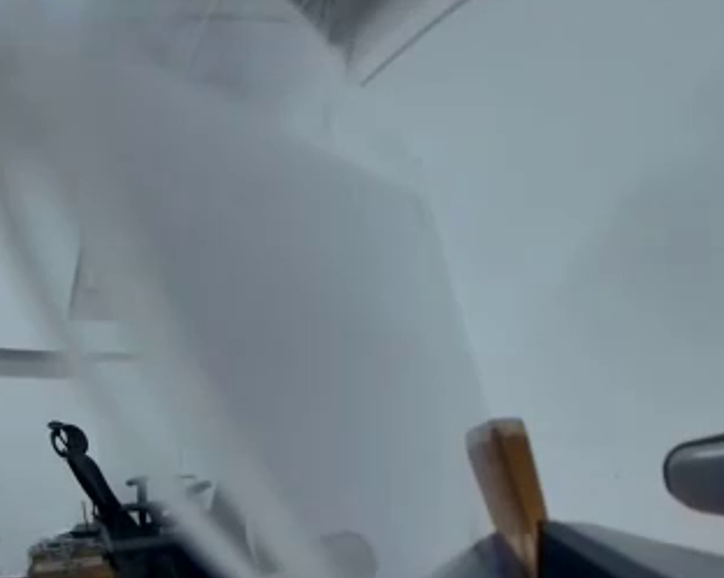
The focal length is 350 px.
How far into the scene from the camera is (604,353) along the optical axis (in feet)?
1.233

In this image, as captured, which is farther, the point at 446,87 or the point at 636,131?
the point at 446,87

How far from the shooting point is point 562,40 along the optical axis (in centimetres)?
53.6

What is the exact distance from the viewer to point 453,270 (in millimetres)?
646

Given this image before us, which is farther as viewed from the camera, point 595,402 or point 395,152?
point 395,152

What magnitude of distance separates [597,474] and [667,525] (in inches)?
4.59

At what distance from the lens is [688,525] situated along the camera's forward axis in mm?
228

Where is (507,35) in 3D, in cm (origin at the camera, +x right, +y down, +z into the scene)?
(26.1, -56.7, 66.0)

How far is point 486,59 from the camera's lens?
0.697 meters

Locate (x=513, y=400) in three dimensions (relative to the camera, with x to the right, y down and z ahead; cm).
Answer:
(22.5, 17.0, 48.2)

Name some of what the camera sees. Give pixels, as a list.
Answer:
- clear panel (207, 295)

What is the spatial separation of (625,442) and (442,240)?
49.6cm

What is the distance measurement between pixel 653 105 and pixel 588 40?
21.2cm

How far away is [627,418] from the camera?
1.078ft

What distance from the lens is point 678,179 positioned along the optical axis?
0.330 metres

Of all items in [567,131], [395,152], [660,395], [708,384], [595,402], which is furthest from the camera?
[395,152]

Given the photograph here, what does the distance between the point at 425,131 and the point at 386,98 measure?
0.279 meters

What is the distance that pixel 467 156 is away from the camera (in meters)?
0.676
